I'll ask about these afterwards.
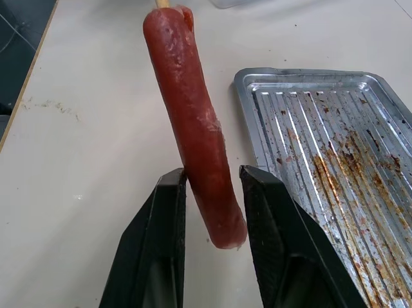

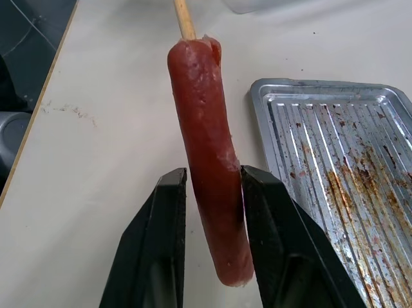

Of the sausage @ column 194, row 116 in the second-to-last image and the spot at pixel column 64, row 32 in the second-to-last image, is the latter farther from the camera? Yes.
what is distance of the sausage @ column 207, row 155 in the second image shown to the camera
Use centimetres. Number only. 8.4
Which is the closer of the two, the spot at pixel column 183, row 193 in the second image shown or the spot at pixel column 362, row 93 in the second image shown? spot at pixel column 183, row 193 in the second image shown
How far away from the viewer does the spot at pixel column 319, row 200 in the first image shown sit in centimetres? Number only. 16.5
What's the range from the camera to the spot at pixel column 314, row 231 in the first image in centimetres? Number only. 6.3
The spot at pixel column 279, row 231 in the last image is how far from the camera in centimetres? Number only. 6.2
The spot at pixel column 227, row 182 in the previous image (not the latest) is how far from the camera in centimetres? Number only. 9.0
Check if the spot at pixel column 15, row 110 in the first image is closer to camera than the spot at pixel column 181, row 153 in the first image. No.
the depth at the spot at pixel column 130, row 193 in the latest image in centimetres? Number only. 16.8
